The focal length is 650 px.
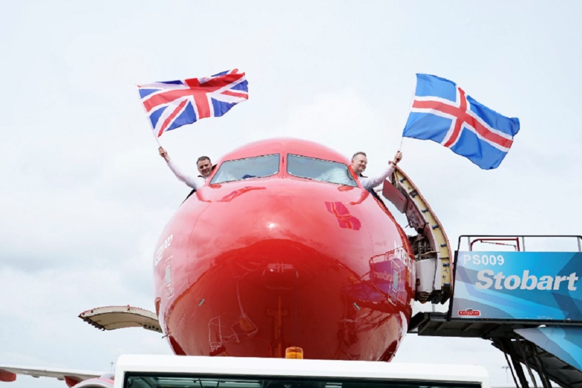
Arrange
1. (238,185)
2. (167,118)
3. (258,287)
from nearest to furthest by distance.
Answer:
(258,287), (238,185), (167,118)

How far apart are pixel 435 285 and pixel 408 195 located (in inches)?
78.8

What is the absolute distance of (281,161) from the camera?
8.44 m

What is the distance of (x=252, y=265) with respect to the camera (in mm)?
6023

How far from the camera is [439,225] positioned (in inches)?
423

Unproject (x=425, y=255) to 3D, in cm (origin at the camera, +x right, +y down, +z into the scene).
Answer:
(220, 101, 1055)

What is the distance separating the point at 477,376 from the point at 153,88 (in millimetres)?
8884

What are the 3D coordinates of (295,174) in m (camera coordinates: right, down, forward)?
(0.06, -0.25, 8.22)

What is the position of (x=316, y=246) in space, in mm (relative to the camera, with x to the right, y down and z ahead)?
(244, 494, 6113)

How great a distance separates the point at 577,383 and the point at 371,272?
1228cm

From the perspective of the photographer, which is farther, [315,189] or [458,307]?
[458,307]

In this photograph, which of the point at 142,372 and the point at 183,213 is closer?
the point at 142,372

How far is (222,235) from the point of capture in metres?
6.32

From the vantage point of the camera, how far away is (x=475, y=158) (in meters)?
11.7

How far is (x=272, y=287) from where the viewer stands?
19.7 ft

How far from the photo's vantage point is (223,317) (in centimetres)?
619

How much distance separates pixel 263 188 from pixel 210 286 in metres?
1.25

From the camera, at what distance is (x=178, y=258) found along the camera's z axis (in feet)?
22.4

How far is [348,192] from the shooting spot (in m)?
7.62

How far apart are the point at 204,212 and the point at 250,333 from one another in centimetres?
150

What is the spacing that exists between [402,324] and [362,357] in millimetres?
1178

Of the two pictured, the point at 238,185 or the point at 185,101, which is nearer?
the point at 238,185

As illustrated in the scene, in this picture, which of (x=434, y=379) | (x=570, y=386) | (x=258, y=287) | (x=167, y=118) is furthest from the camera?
(x=570, y=386)
